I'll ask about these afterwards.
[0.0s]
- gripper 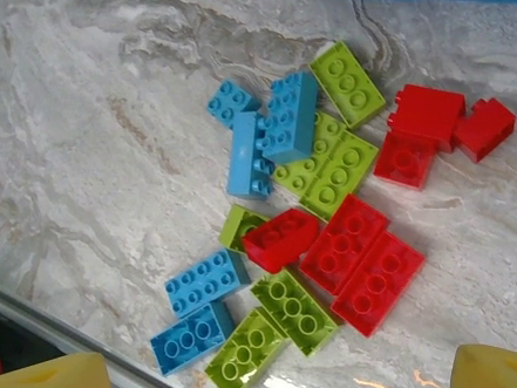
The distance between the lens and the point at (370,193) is 33cm.
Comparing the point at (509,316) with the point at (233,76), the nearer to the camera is the point at (509,316).
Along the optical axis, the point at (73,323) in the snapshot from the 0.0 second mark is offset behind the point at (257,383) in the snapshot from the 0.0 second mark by 9cm.
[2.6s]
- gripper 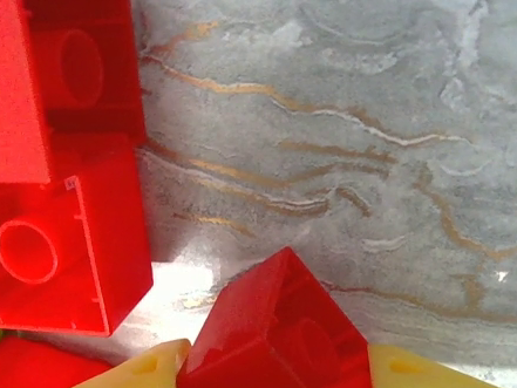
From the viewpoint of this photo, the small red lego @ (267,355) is 7cm away.
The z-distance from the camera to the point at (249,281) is 9cm.
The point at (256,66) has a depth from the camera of 9cm.
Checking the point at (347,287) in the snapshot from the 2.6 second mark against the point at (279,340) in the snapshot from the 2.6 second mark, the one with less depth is the point at (279,340) in the snapshot from the 2.6 second mark.
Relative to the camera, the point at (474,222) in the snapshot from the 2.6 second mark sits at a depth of 9cm.
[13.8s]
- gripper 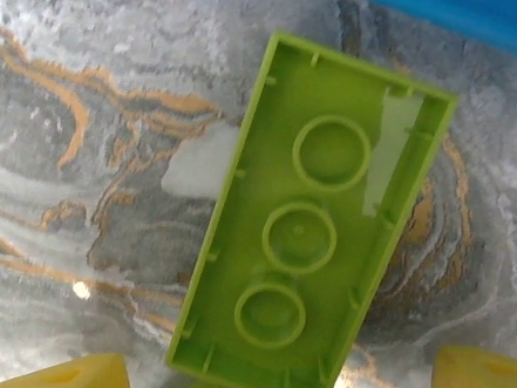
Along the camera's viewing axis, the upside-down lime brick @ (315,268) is 8cm out.
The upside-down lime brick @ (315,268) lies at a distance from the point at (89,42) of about 6cm.
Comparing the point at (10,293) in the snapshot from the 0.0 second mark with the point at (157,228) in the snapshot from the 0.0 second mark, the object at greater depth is the point at (10,293) in the snapshot from the 0.0 second mark.
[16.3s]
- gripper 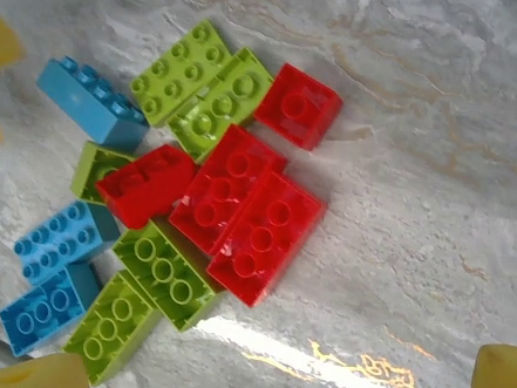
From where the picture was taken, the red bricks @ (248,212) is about 23cm away.
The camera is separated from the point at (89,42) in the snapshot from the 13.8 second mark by 9cm.
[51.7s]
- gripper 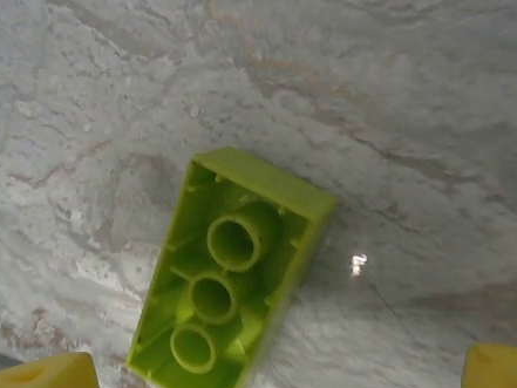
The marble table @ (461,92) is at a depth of 10cm.
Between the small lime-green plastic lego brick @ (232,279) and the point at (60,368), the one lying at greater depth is the small lime-green plastic lego brick @ (232,279).
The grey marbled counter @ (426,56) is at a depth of 10cm.
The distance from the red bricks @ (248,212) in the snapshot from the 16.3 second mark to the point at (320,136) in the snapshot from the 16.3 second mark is 5cm.
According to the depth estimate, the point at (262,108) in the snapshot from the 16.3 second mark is 23cm from the camera.
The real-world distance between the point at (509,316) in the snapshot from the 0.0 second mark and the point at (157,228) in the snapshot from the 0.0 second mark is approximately 28cm.
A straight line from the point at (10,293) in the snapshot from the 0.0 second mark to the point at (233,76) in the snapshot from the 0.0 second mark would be 32cm long.
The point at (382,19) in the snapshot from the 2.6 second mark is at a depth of 8cm.
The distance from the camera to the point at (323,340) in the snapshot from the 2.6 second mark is 8cm.
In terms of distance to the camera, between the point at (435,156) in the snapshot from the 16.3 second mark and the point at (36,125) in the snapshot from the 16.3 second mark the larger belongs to the point at (36,125) in the snapshot from the 16.3 second mark.
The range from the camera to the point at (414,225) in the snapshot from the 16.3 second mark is 23cm.
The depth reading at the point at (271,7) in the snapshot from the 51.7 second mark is 11cm.
